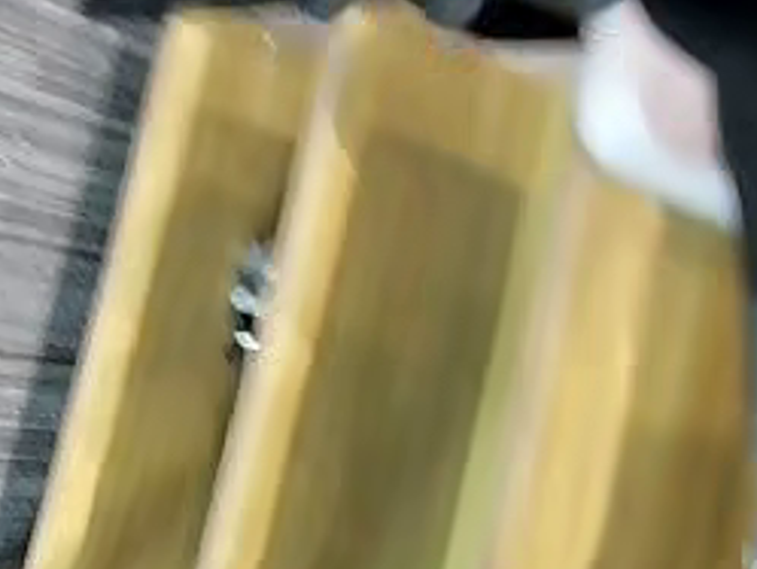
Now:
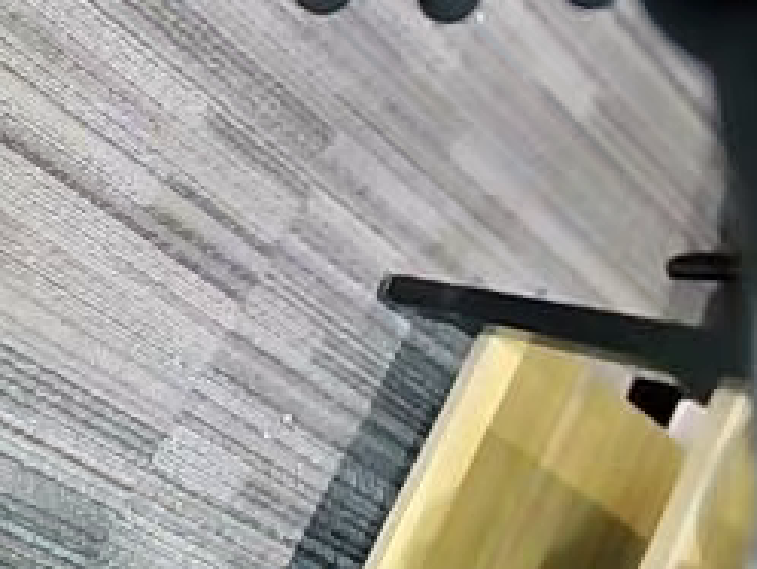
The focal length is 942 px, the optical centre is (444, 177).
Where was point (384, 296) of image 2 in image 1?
[85, 10]
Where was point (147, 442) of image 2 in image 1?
out of view
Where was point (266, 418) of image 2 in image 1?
[0, 146]
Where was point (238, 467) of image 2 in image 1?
out of view
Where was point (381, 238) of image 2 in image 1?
out of view
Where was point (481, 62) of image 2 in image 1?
out of view
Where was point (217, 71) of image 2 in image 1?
out of view
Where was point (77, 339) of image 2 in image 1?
out of view
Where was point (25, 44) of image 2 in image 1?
out of view
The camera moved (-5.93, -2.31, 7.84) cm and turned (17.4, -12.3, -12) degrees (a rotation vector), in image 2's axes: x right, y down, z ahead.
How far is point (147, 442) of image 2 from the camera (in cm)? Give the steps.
In image 1: out of view, so can't triangulate
Depth ≈ 59.9 cm
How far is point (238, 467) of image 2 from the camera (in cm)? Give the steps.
In image 1: out of view, so can't triangulate
Depth ≈ 63.5 cm
